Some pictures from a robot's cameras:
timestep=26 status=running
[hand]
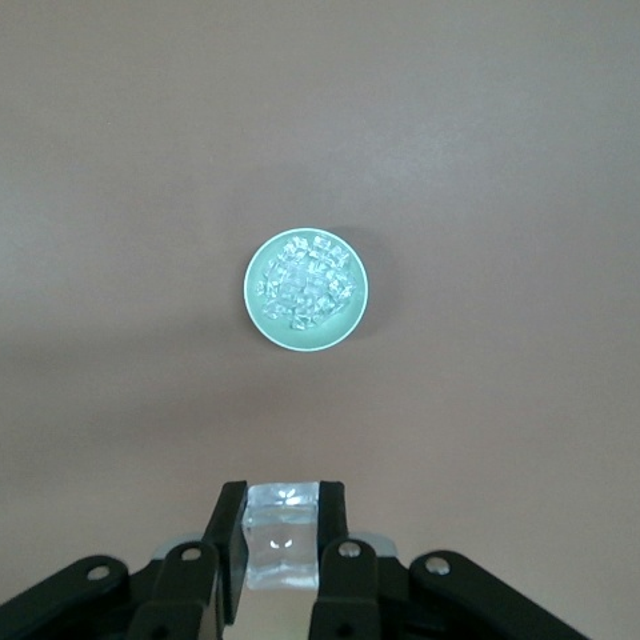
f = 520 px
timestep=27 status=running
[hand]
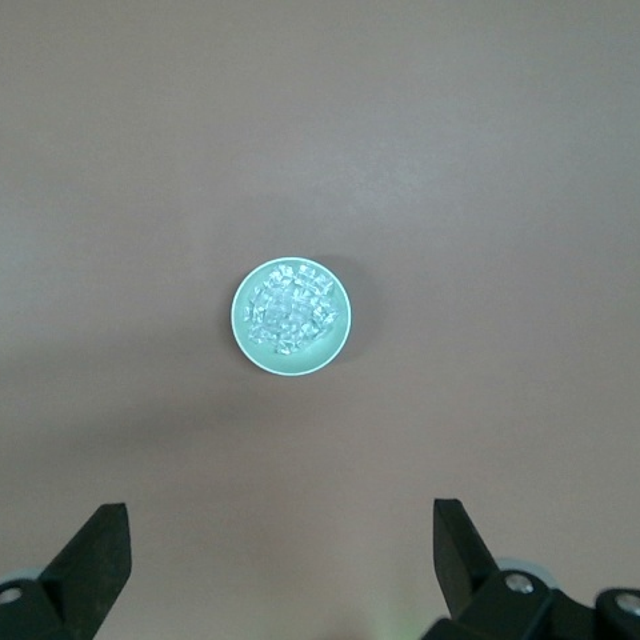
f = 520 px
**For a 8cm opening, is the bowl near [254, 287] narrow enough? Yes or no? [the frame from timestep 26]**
no

